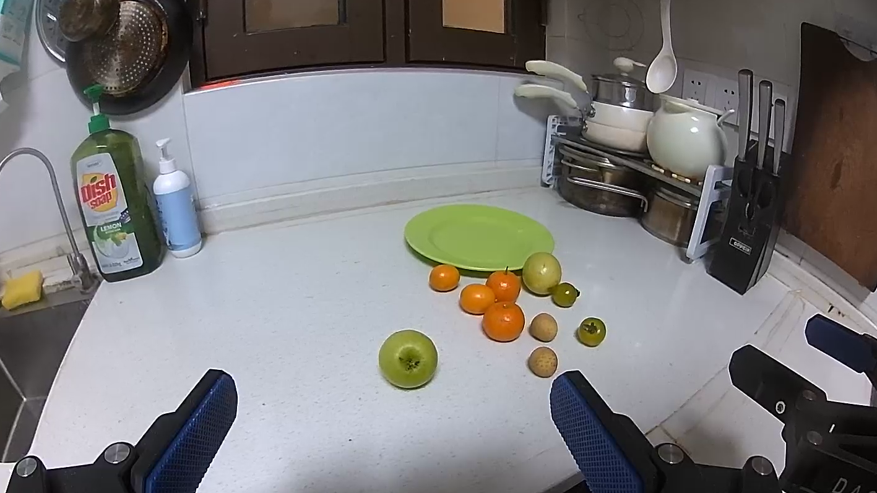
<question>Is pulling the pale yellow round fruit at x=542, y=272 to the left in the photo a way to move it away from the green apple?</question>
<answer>no</answer>
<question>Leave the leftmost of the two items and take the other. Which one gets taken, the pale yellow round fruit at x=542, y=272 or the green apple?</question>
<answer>the pale yellow round fruit</answer>
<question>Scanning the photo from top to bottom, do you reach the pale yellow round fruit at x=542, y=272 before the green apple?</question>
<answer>yes</answer>
